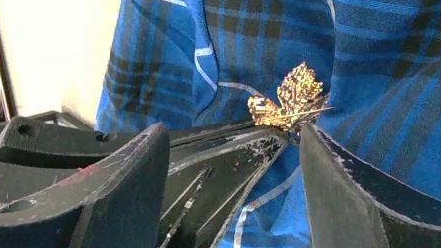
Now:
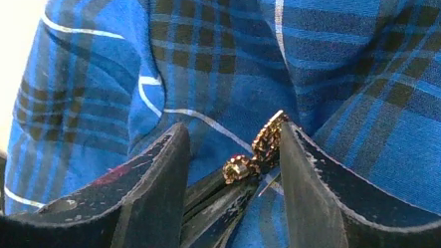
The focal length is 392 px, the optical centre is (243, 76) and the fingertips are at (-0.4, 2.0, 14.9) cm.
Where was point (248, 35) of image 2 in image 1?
[299, 0]
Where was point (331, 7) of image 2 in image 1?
out of view
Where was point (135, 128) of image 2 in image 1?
[198, 102]
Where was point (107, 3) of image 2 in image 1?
out of view
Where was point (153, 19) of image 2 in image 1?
out of view
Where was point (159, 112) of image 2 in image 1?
[215, 84]
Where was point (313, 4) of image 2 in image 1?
out of view
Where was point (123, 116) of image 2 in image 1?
[191, 90]
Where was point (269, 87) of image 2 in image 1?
[310, 52]
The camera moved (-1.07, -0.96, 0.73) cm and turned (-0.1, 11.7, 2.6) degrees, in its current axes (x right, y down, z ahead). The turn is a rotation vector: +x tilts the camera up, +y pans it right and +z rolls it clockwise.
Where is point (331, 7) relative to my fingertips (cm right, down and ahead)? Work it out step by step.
Same point in image 1: out of view, so can't triangulate
Depth by eye ≈ 14.1 cm
Right of the camera = (x − centre x) × depth ÷ focal length = (331 − 243) × 14.1 ÷ 392 = 3.2 cm
Down from the camera = (y − centre y) × depth ÷ focal length = (7 − 76) × 14.1 ÷ 392 = -2.5 cm
Offset = (right, down, depth) − fingertips = (3.2, -2.5, 14.1) − (-0.4, 2.0, 14.9) = (3.6, -4.5, -0.8) cm
Would the fingertips close on that exact spot? no
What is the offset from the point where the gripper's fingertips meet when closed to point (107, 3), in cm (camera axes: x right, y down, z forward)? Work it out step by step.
Same point in image 1: out of view, so can't triangulate
Depth by eye ≈ 16.4 cm
Right of the camera = (x − centre x) × depth ÷ focal length = (107 − 243) × 16.4 ÷ 392 = -5.7 cm
Down from the camera = (y − centre y) × depth ÷ focal length = (3 − 76) × 16.4 ÷ 392 = -3.1 cm
Offset = (right, down, depth) − fingertips = (-5.7, -3.1, 16.4) − (-0.4, 2.0, 14.9) = (-5.3, -5.1, 1.5) cm
Would the fingertips close on that exact spot? no
